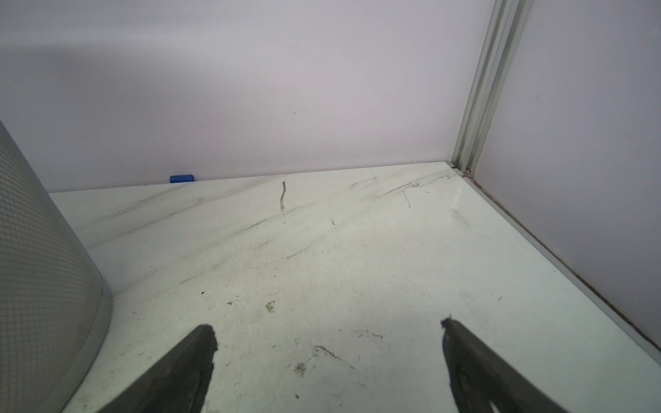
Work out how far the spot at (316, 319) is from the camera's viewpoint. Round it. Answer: Approximately 21 cm.
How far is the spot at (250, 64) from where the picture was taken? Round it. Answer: Close to 33 cm.
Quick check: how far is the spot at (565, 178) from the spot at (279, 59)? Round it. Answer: Roughly 39 cm in a straight line.
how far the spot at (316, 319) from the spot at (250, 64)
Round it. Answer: I'd say 32 cm.
